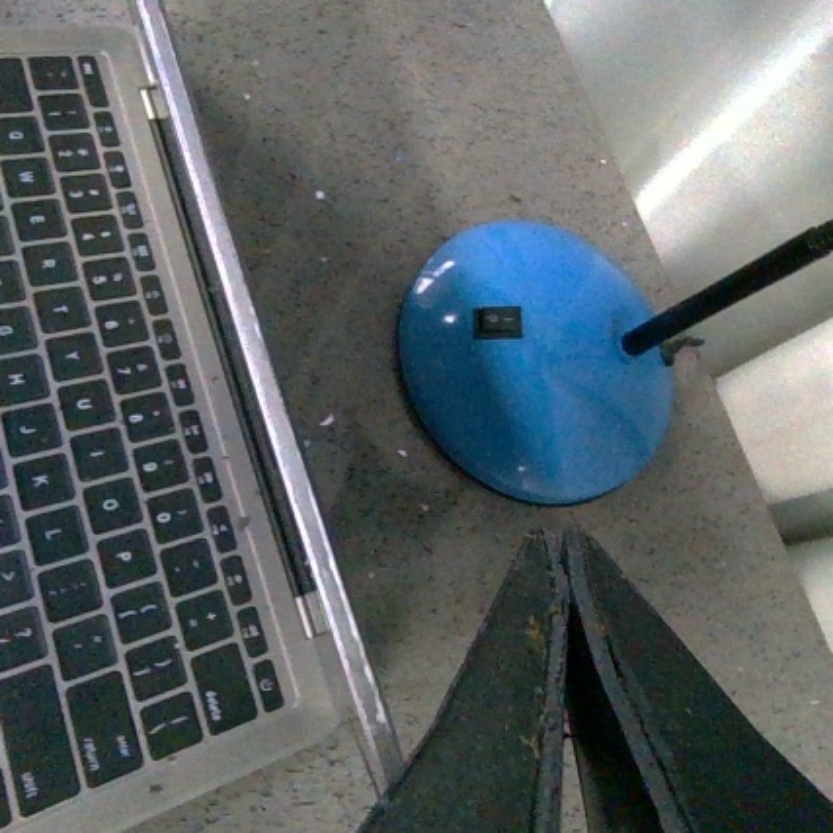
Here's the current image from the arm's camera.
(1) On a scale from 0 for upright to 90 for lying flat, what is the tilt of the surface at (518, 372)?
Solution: 72°
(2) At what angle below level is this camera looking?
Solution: 63°
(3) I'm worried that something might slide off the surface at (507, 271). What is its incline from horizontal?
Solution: 18°
